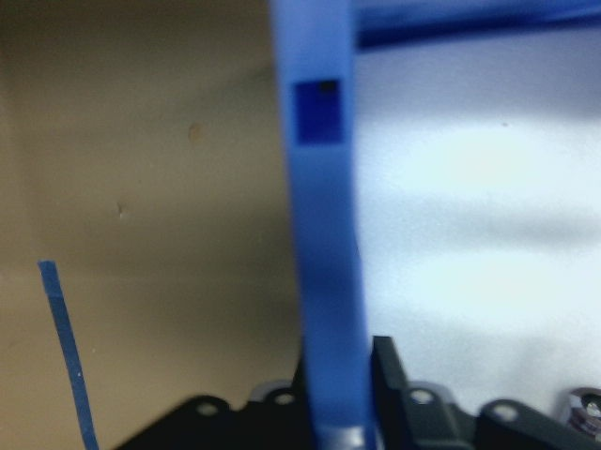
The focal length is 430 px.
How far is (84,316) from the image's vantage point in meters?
0.250

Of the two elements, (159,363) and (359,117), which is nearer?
(359,117)

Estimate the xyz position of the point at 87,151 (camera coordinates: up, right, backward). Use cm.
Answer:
(3.7, -10.9, -21.8)

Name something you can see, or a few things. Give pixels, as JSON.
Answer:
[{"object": "blue wall", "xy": [324, 262]}]

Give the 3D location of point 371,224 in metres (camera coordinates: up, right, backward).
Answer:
(0.000, 0.033, -0.214)

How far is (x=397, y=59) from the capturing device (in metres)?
0.189

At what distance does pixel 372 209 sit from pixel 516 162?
6.8 cm

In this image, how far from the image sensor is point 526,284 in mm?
215

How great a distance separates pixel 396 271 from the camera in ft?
0.720

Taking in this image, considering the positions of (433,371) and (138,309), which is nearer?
(433,371)

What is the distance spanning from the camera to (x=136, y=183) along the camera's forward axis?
0.726 feet

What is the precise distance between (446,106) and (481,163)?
3.1 cm

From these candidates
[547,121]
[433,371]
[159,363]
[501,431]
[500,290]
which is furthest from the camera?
[159,363]

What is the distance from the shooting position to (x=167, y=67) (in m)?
0.202

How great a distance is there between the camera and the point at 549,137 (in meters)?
0.193

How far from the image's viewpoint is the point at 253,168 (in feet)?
0.703

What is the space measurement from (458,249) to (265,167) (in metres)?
0.103

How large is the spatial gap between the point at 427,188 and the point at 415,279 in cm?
4.7
